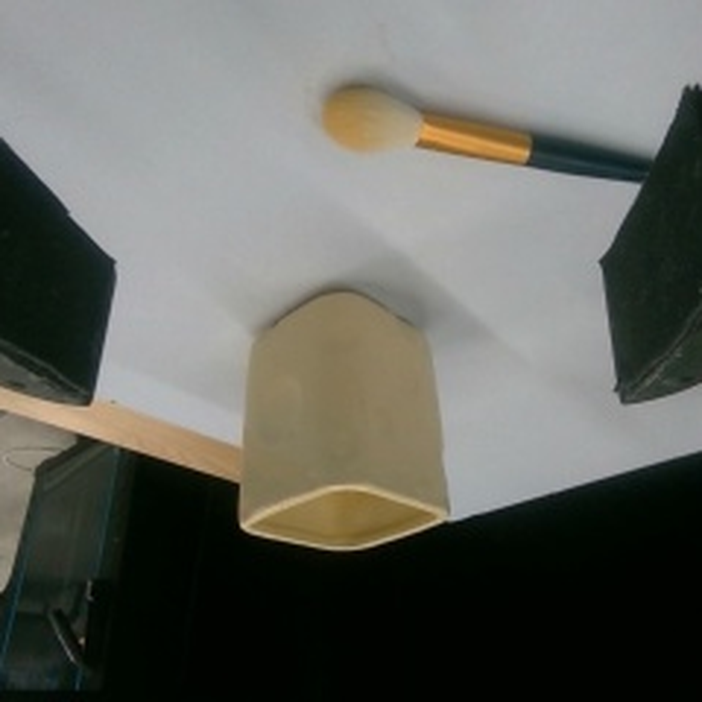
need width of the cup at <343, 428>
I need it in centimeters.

Probably around 9.9cm.

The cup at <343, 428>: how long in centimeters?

Around 14.1cm, longest side.

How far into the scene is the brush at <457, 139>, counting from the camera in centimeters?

Maybe 24.1cm.

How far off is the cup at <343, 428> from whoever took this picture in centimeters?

Maybe 28.2cm.

